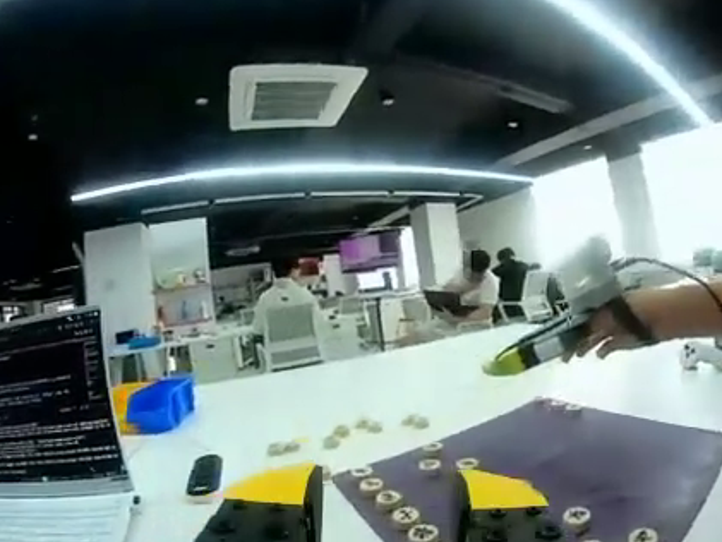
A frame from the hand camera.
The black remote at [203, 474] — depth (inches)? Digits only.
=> 15.6
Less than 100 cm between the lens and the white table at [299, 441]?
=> Yes.
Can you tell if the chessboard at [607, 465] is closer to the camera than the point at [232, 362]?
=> Yes.
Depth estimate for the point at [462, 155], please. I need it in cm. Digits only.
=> 475.6
